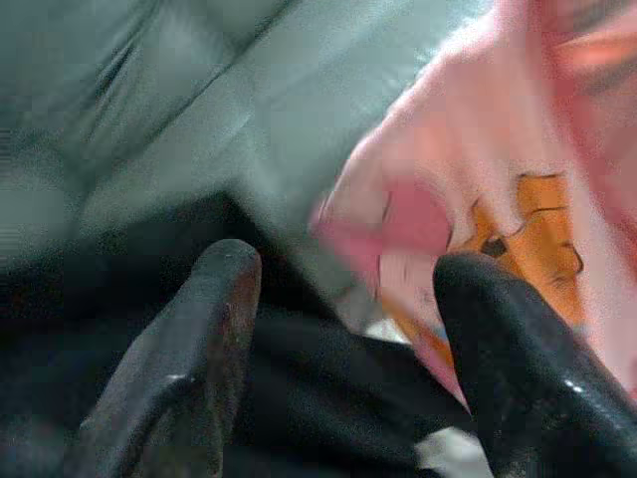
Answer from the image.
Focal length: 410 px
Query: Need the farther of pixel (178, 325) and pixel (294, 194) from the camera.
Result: pixel (294, 194)
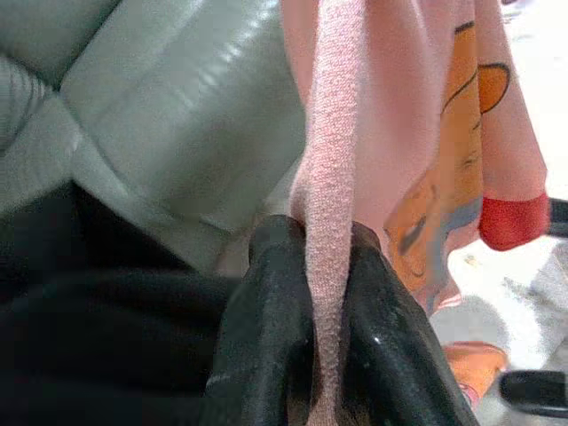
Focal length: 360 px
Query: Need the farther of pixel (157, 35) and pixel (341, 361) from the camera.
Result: pixel (157, 35)
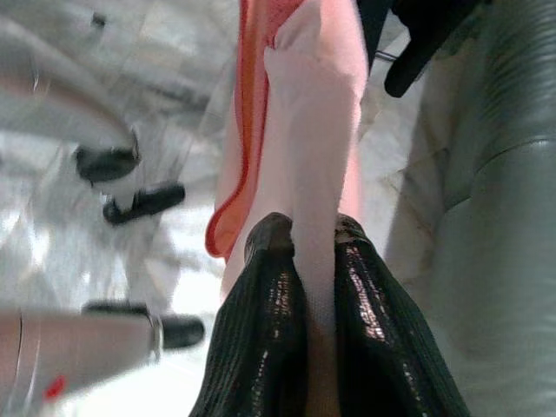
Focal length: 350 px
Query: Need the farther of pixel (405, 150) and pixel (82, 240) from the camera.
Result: pixel (405, 150)
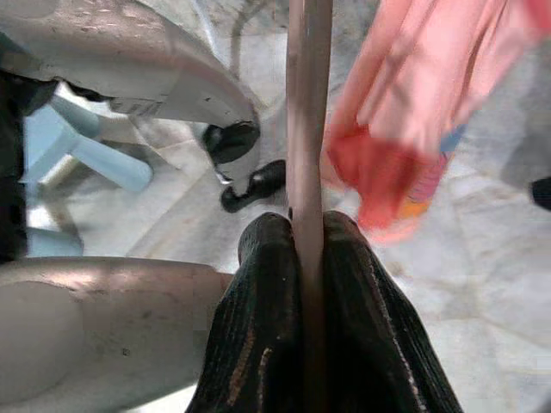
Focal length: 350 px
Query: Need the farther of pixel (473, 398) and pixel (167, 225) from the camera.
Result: pixel (167, 225)
